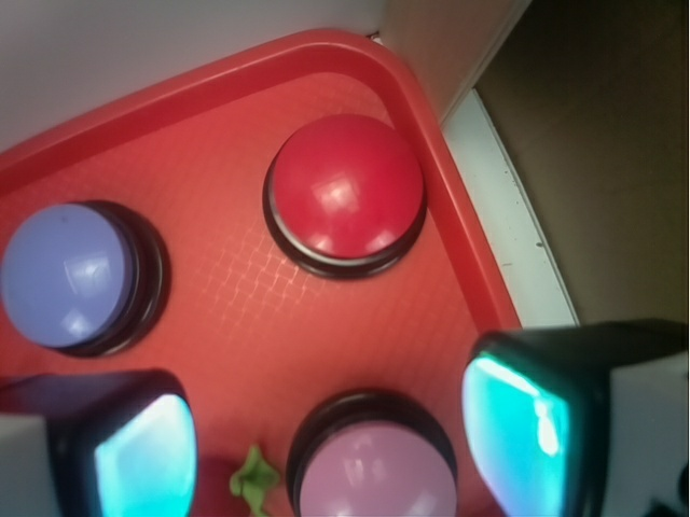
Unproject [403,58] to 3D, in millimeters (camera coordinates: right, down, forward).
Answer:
(42, -114, 193)

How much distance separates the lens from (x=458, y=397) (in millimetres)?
187

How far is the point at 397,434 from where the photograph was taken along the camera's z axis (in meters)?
0.154

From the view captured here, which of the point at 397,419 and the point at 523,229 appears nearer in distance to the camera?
the point at 397,419

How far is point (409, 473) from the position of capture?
151 millimetres

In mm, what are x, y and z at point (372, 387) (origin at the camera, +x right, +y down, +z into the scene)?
(24, 65, 187)

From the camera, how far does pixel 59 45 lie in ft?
0.483

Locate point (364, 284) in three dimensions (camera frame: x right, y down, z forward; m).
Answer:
(0.020, 0.011, 0.192)

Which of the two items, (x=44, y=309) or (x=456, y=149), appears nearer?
(x=44, y=309)

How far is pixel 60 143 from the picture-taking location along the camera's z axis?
188 millimetres

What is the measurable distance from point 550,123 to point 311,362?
170 mm

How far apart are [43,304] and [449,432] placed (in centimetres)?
21.3

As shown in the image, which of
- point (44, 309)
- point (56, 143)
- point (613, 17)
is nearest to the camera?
point (613, 17)

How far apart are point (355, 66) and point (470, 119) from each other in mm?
75

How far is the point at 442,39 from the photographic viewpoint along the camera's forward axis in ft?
0.498

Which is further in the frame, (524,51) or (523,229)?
(523,229)

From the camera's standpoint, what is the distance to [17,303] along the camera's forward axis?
161 mm

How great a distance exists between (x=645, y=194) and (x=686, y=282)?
0.129 ft

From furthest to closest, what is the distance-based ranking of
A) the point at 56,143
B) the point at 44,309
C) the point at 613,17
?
the point at 56,143
the point at 44,309
the point at 613,17

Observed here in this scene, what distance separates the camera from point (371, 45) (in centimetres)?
19.1

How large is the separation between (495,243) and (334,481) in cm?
15.0

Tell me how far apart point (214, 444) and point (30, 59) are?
209 millimetres

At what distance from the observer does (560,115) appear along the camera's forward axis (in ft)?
0.523
